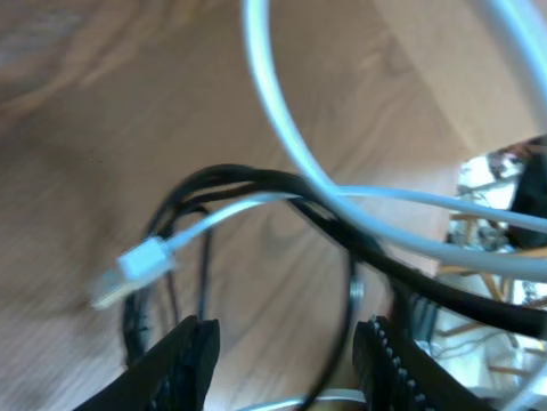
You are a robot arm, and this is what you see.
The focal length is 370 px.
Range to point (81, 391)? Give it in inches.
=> Around 9.2 in.
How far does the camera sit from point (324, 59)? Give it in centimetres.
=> Around 47.8 cm.
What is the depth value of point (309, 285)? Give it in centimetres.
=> Around 37.1 cm.
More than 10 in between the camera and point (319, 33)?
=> Yes.
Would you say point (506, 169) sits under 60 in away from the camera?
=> No.
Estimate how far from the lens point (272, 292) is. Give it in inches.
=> Around 13.4 in.
